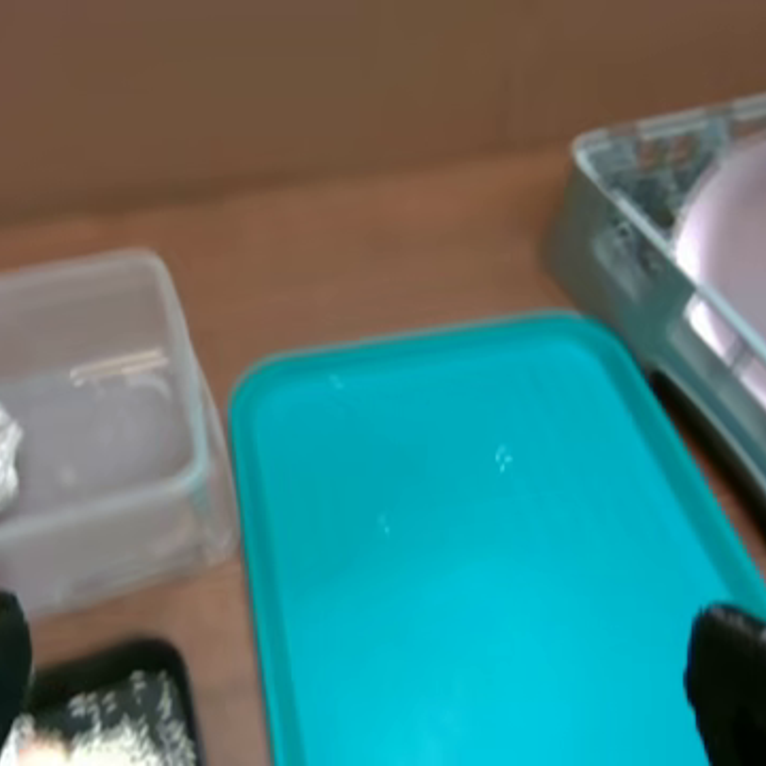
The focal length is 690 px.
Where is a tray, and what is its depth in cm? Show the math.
Pixel: (494, 550)
Endpoints: (248, 581), (728, 526)
Span in pixels = sqrt((728 - 248)**2 + (581 - 526)**2) = 483 px
Actual span ~ 30.4 cm
Distance from the camera = focal length * actual span / span in pixels = 690 * 30.4 / 483 = 43.4 cm
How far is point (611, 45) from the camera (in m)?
0.636
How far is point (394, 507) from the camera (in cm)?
45.7
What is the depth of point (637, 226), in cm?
49.1
